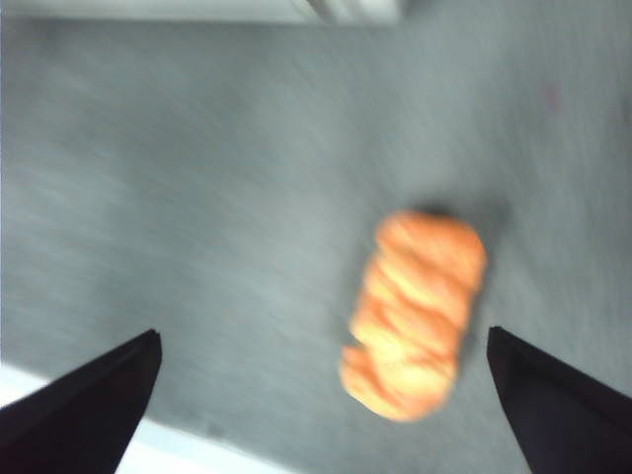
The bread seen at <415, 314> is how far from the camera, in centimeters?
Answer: 22.9 centimeters
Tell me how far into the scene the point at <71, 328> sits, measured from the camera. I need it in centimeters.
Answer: 34.3 centimeters
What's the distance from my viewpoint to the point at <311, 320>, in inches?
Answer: 11.2 inches
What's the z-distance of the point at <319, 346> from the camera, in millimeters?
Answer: 281 millimeters
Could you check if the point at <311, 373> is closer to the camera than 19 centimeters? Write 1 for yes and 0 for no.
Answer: 0
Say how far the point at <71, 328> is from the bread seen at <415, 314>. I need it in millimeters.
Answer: 268 millimeters
